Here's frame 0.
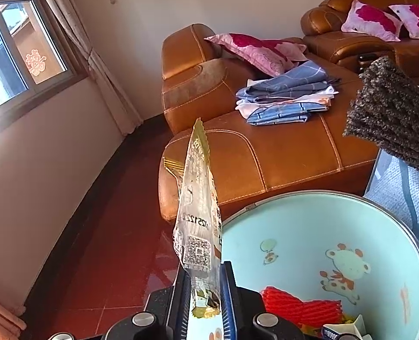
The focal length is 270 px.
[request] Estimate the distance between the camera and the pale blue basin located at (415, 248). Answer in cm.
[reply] 15.2 centimeters.
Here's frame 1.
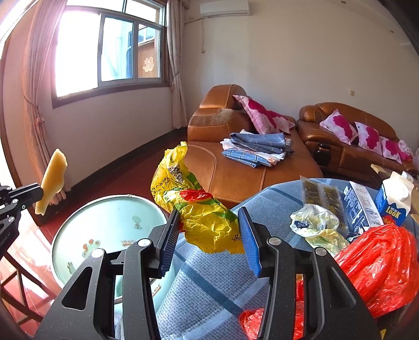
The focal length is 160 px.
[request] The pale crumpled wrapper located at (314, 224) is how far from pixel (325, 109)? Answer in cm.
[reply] 228.8 centimeters.
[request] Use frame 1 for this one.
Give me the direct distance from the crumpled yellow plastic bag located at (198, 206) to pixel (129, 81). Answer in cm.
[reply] 201.4 centimeters.
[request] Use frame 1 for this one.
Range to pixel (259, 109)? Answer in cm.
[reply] 129.8 centimeters.
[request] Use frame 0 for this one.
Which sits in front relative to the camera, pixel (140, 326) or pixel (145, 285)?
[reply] Pixel (140, 326).
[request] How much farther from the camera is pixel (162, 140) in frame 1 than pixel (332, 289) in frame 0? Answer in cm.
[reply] 205.3 centimeters.
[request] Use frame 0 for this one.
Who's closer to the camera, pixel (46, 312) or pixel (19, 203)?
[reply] Pixel (46, 312).
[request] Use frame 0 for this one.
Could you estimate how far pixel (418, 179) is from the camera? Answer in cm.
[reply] 19.4 centimeters.
